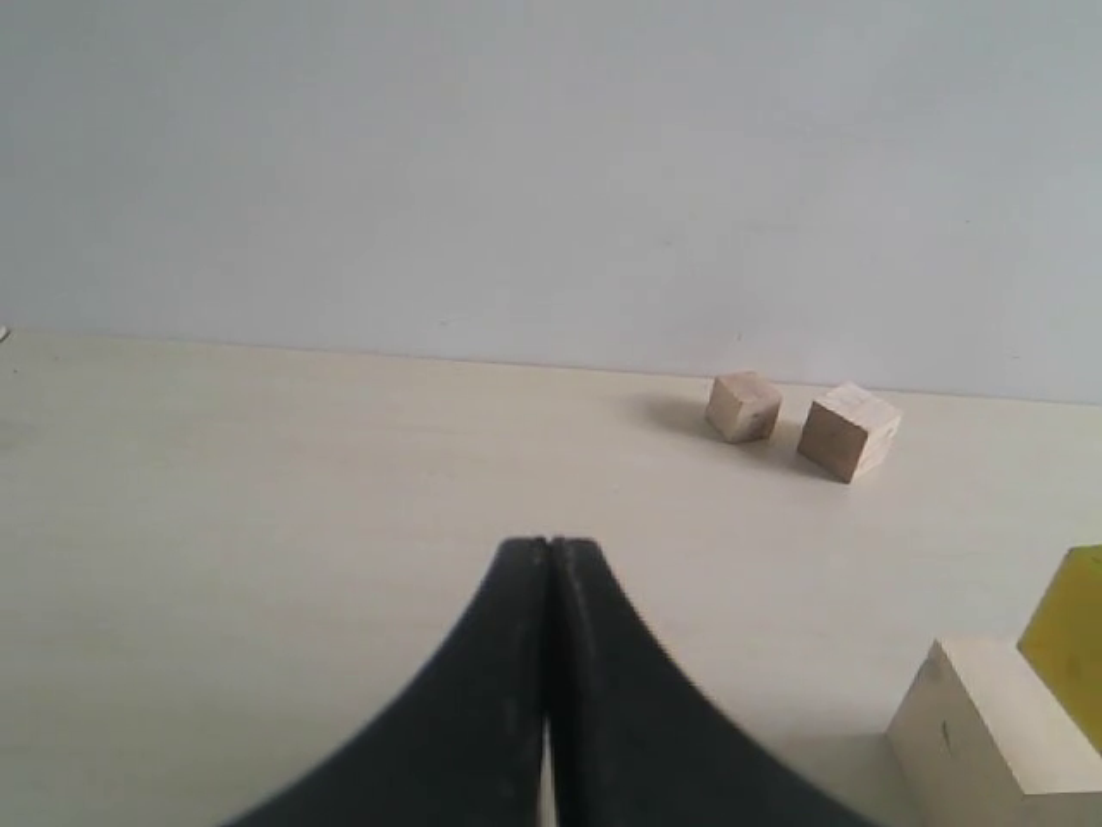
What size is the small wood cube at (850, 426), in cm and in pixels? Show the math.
Real span: about 6.9 cm
Endpoints: (828, 470), (868, 392)
Apparent span = sqrt((868 - 828)^2 + (470 - 392)^2) = 88 px
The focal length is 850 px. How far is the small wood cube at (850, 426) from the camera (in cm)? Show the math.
Distance from the camera = focal length * real span / apparent span = 850 * 6.9 / 88 = 66.6 cm
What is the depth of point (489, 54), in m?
0.59
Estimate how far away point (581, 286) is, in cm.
69.6
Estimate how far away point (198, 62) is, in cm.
58.4
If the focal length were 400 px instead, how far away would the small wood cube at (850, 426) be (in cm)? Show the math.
Distance from the camera = focal length * real span / apparent span = 400 * 6.9 / 88 = 31.4 cm
